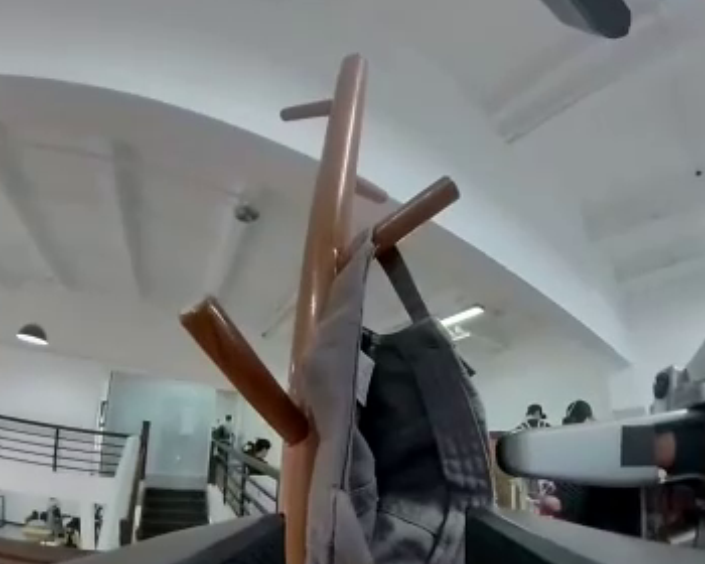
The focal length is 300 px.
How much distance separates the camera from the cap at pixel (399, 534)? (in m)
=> 0.14 m
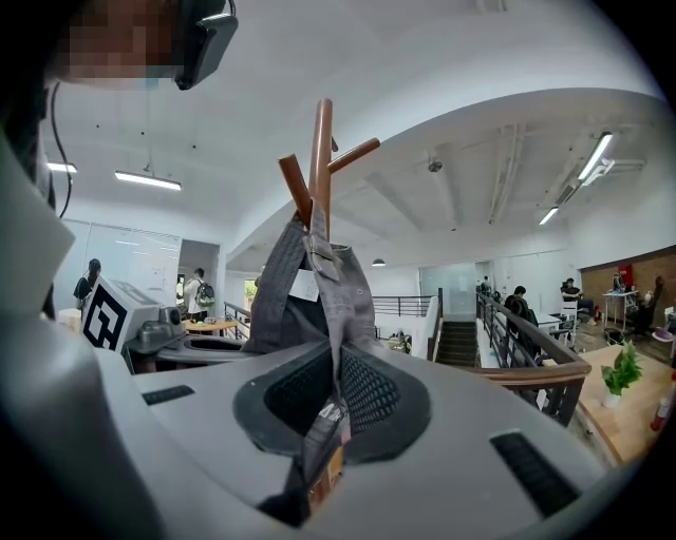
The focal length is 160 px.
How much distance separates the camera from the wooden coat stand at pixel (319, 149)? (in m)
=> 0.22 m
